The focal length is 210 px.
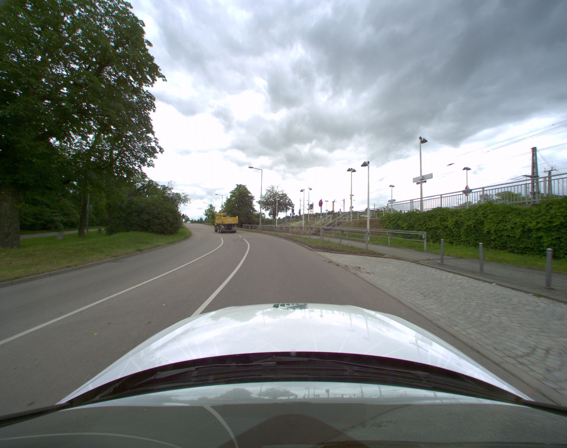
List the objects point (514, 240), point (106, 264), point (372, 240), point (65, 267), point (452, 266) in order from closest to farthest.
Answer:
1. point (452, 266)
2. point (65, 267)
3. point (106, 264)
4. point (514, 240)
5. point (372, 240)

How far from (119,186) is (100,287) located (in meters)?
12.7

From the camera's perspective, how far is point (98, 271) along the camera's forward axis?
7.82 metres

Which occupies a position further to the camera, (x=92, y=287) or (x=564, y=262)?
(x=564, y=262)

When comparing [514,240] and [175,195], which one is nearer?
[514,240]

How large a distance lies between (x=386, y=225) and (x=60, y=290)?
1863cm

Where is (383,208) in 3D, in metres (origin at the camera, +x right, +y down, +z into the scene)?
(8.70, -1.29, 19.21)

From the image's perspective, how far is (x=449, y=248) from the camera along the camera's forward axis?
441 inches

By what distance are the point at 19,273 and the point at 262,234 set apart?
22.4 m

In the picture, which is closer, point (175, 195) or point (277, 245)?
point (277, 245)

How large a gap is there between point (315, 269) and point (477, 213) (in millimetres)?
10911

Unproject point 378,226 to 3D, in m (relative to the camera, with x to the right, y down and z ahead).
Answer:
(7.68, 0.31, 17.94)

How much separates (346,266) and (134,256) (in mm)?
11239

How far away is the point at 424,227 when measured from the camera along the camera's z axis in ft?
48.5

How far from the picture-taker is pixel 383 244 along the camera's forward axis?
14.1 meters

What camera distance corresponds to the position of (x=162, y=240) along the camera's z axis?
16.9 metres

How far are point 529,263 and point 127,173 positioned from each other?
73.8 ft

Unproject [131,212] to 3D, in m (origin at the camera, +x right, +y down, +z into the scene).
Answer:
(-14.00, -0.93, 19.09)

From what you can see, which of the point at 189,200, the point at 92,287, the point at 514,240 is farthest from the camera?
the point at 189,200

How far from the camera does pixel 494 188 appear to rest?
38.1 feet

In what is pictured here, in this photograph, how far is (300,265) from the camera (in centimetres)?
808

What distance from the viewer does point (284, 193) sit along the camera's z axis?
40.9 m

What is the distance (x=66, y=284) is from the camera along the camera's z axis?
20.2 ft
